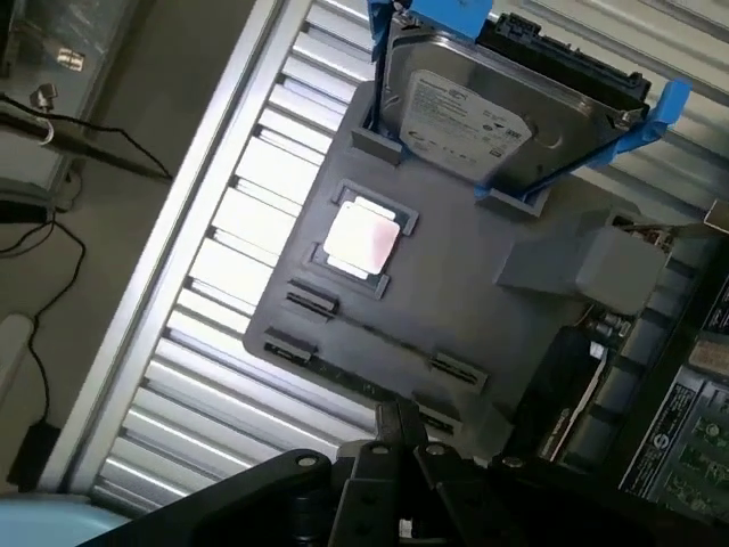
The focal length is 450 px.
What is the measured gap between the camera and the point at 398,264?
0.310 m

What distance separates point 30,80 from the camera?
3.311 feet

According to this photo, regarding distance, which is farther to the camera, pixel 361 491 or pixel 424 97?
pixel 424 97

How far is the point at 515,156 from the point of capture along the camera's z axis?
231 millimetres

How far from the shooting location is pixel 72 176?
1162 millimetres

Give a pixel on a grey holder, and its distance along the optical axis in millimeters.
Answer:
[478,285], 310 millimeters

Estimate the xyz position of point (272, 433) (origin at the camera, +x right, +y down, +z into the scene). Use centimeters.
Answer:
(-6.6, 11.2, 32.3)

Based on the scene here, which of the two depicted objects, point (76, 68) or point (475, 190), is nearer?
point (475, 190)

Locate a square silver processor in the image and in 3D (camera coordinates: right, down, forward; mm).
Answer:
(363, 237), at (0, -27, 297)

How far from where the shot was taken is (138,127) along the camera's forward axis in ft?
3.693

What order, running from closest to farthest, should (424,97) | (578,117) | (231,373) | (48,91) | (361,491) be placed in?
1. (361,491)
2. (578,117)
3. (424,97)
4. (231,373)
5. (48,91)

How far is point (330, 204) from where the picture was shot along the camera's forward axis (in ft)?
1.014

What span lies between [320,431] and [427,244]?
154 millimetres

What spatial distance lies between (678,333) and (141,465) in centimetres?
39.0

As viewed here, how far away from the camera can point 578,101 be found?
0.164 metres

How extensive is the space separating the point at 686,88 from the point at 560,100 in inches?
1.52

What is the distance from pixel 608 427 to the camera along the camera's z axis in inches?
12.64

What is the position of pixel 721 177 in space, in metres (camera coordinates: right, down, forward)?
(0.254, -0.072, 0.315)

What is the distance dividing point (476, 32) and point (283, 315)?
216 mm
